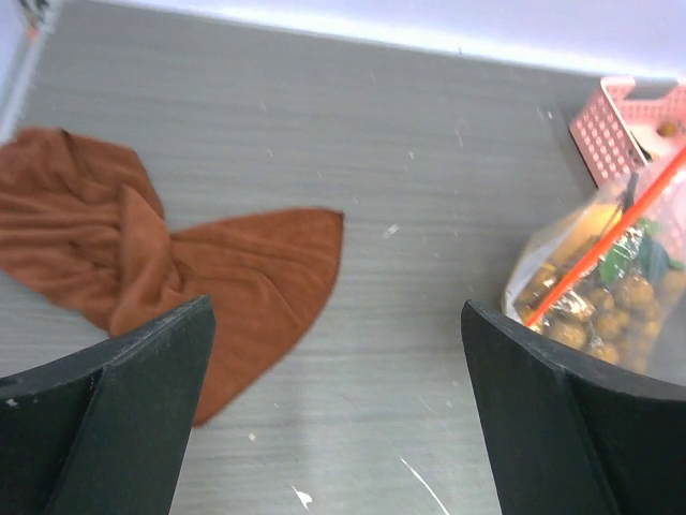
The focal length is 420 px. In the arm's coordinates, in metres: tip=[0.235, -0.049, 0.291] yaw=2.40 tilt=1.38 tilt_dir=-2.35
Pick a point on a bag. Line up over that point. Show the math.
Bag: at (596, 283)
Going straight down, the gripper lands at: (283, 415)
Gap right in the picture ≈ 0.234 m
Gap up in the picture ≈ 0.085 m
Picture right, in the arm's axes = (cos(yaw), sin(yaw)) = (cos(2.40), sin(2.40)) = (-0.737, 0.675)
Picture up, in the arm's axes = (-sin(yaw), cos(yaw)) = (-0.675, -0.737)
Move = gap right × picture right + gap up × picture up = 0.234 × (-0.737, 0.675) + 0.085 × (-0.675, -0.737) = (-0.230, 0.095) m
Target = tip + move = (0.235, -0.049) + (-0.230, 0.095) = (0.005, 0.046) m
Distance to move = √((-0.230)² + 0.095²) = 0.249 m
Lined up before the move (within 0.02 m)? 0.249 ≥ 0.02, so no
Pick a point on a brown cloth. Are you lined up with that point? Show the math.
Brown cloth: at (87, 240)
Going straight down, the gripper lands at: (283, 415)
Gap right in the picture ≈ -0.200 m
Gap up in the picture ≈ 0.147 m
Picture right, in the arm's axes = (cos(yaw), sin(yaw)) = (cos(2.40), sin(2.40)) = (-0.737, 0.675)
Picture up, in the arm's axes = (-sin(yaw), cos(yaw)) = (-0.675, -0.737)
Move = gap right × picture right + gap up × picture up = -0.200 × (-0.737, 0.675) + 0.147 × (-0.675, -0.737) = (0.048, -0.243) m
Target = tip + move = (0.235, -0.049) + (0.048, -0.243) = (0.283, -0.292) m
Distance to move = √(0.048² + (-0.243)²) = 0.248 m
Lined up (within 0.02 m)? 0.248 ≥ 0.02, so no
